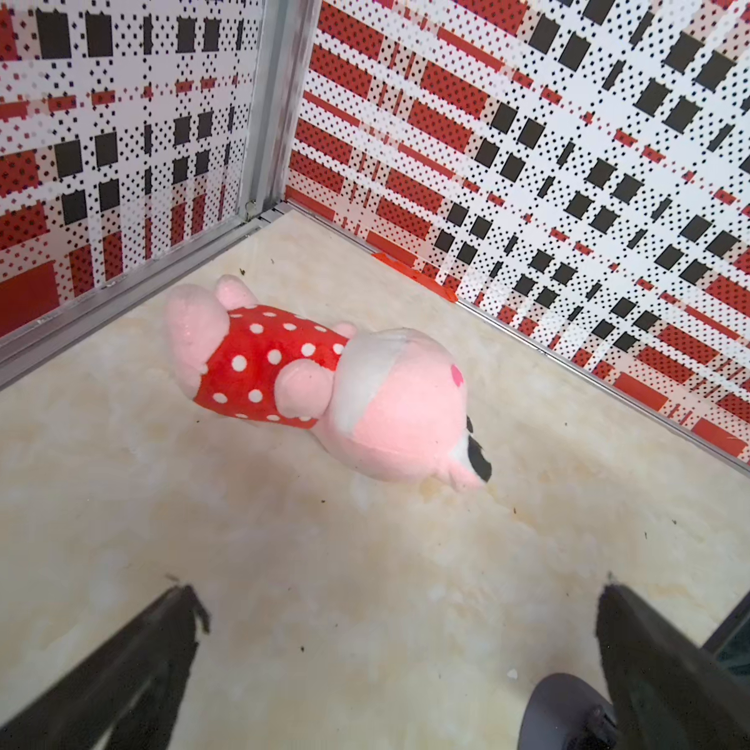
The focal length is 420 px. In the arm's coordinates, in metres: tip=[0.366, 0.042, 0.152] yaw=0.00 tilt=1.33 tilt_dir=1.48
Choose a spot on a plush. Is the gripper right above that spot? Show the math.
Plush: pixel (373, 392)
Going straight down, the gripper lands at: (269, 746)
Error right in the picture ≈ 0.013 m
Error up in the picture ≈ 0.129 m
Picture right, in the arm's axes = (cos(yaw), sin(yaw)) = (cos(0.00), sin(0.00)) = (1.000, 0.000)
Picture up, in the arm's axes = (-sin(yaw), cos(yaw)) = (0.000, 1.000)
Move = error right × picture right + error up × picture up = 0.013 × (1.000, 0.000) + 0.129 × (0.000, 1.000) = (0.013, 0.129) m
Goal = tip + move = (0.366, 0.042) + (0.013, 0.129) = (0.379, 0.171) m
Distance to move = √(0.013² + 0.129²) = 0.130 m
Lined up (within 0.02 m)? 0.130 ≥ 0.02, so no
